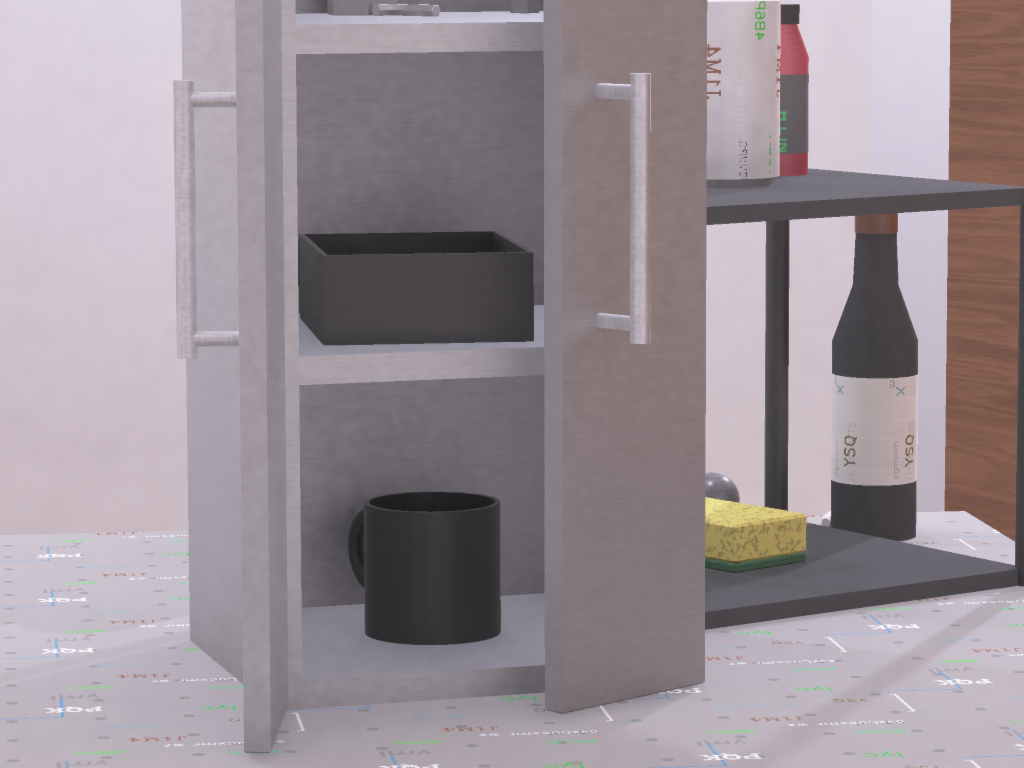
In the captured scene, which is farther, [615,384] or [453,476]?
[453,476]

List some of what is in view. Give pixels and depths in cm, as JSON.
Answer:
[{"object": "mug", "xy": [429, 566], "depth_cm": 216.2}, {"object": "hex key", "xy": [405, 10], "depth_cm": 218.6}]

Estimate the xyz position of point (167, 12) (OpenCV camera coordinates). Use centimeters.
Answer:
(-27.3, -29.5, 297.7)

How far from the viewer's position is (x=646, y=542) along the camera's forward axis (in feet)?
6.826

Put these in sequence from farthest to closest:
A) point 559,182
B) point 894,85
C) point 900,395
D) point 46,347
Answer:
1. point 894,85
2. point 46,347
3. point 900,395
4. point 559,182

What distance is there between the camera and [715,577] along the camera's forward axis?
241.2cm

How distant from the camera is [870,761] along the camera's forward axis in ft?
6.360

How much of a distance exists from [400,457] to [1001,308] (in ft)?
14.649

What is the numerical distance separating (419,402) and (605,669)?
290 mm

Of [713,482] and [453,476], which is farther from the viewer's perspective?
[713,482]

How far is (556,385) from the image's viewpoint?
2026 mm

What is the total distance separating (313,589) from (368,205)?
236 millimetres

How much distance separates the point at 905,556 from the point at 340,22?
2.091 feet

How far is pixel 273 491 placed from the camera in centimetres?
196.7

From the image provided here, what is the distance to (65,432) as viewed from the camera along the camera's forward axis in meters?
3.007

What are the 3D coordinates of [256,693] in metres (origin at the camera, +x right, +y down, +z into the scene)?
(-0.133, 0.161, 1.948)

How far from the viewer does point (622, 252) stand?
2.046m

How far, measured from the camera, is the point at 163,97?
2.985 m
